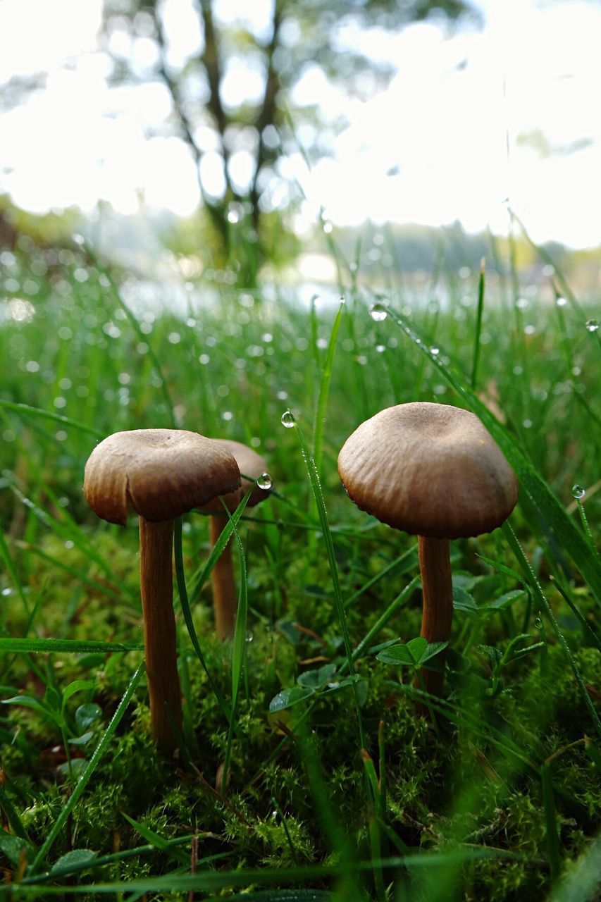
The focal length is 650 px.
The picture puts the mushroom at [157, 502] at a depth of 4.6 inches.
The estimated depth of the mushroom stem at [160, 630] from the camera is 5.4 inches.
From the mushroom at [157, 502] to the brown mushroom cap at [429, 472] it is 1.9 inches.
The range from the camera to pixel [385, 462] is 4.6 inches.
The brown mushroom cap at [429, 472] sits 4.4 inches from the camera.
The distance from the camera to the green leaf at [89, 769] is 4.5 inches.
